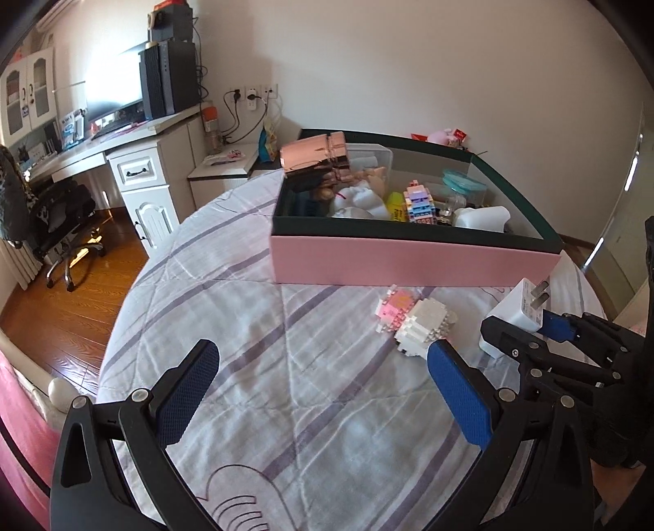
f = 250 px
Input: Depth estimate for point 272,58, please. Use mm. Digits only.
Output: 904
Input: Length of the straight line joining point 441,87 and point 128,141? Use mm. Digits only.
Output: 1508
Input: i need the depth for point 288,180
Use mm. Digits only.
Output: 195
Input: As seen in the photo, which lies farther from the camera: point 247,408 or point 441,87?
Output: point 441,87
